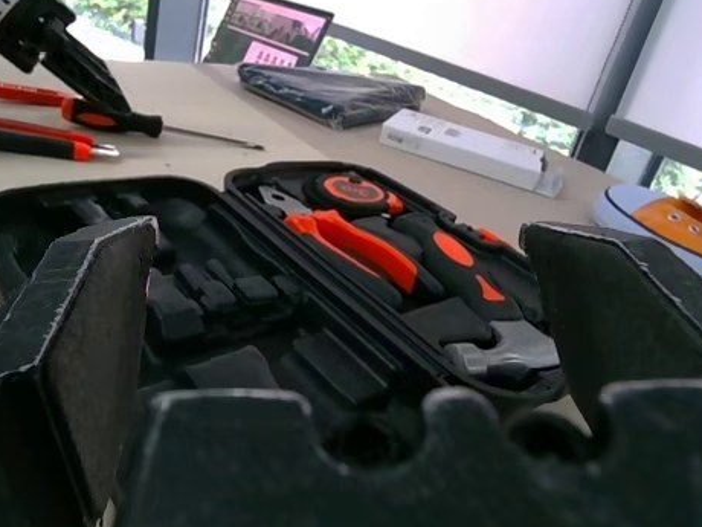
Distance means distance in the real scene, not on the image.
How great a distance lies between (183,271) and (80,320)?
0.245m

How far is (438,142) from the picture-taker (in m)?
0.640

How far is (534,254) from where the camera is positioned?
0.101m

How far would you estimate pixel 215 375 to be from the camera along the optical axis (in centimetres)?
24.4

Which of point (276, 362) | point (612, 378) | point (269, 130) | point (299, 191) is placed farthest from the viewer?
point (269, 130)

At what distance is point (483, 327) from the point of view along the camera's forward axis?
1.056 feet

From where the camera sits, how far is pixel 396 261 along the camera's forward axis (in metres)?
0.354

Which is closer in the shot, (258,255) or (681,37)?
(258,255)

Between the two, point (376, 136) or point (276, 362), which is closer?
point (276, 362)

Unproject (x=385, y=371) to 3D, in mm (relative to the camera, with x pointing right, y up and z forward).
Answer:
(15, -48, 275)

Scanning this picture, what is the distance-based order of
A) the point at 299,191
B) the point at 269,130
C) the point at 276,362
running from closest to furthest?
the point at 276,362
the point at 299,191
the point at 269,130

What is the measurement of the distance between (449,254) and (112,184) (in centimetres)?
20.9

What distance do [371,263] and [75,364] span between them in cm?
30.1

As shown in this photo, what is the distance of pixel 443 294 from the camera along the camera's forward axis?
13.58 inches

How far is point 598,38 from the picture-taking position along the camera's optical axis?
83.0cm

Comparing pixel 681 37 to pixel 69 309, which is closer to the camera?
pixel 69 309

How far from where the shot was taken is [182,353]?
0.864 feet

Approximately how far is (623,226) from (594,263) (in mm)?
464

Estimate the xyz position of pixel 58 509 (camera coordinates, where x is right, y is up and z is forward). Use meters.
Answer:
(-0.033, -0.027, 0.066)

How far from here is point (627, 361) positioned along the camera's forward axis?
77 mm

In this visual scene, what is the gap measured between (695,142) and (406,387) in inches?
27.64

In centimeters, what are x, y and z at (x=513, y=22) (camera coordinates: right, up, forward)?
(24.1, 36.0, 89.5)

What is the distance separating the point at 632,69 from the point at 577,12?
10.8cm
